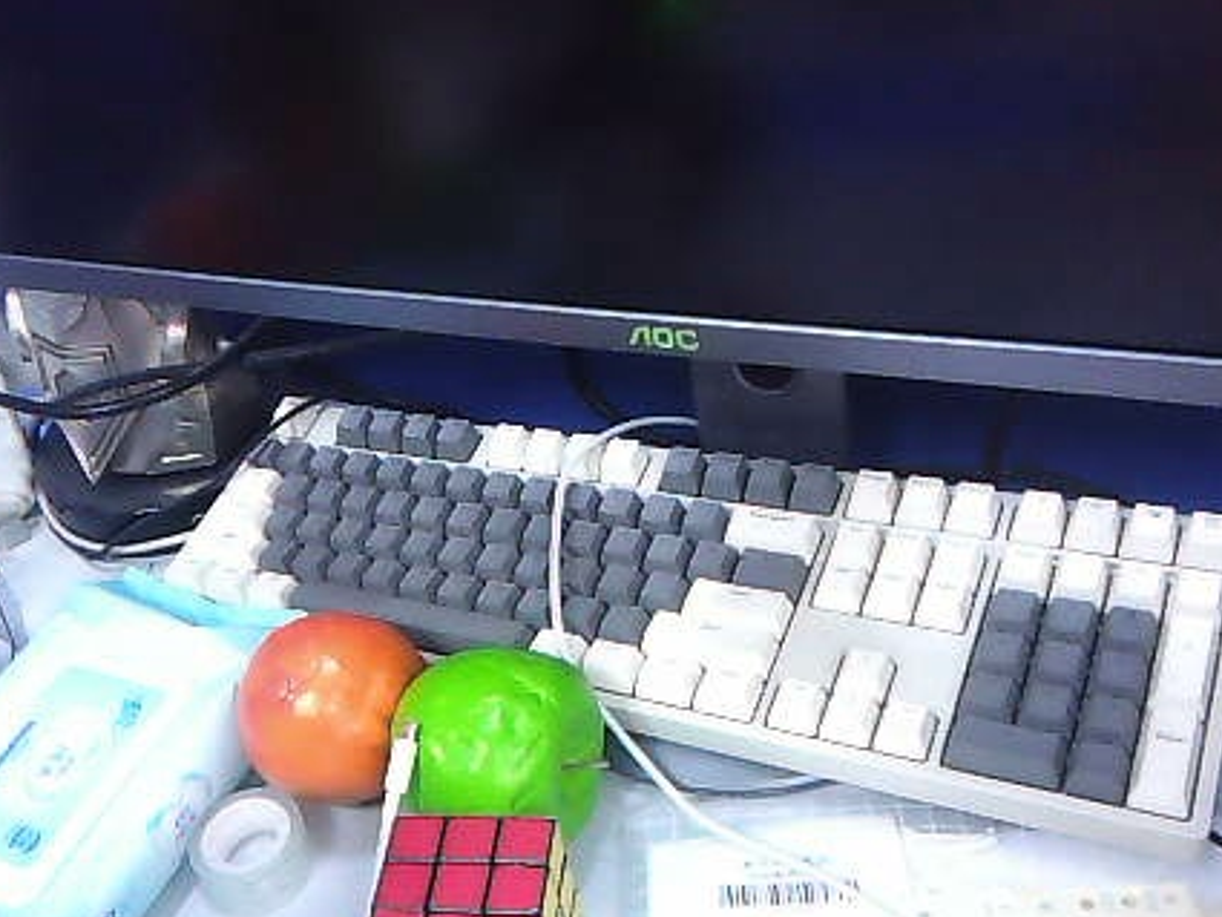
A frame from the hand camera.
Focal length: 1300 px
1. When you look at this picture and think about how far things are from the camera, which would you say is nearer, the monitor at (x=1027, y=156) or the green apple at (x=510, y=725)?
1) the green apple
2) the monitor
2
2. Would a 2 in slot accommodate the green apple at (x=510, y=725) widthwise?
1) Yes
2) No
2
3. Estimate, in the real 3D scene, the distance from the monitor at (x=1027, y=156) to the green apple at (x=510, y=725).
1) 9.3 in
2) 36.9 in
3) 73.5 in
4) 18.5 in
1
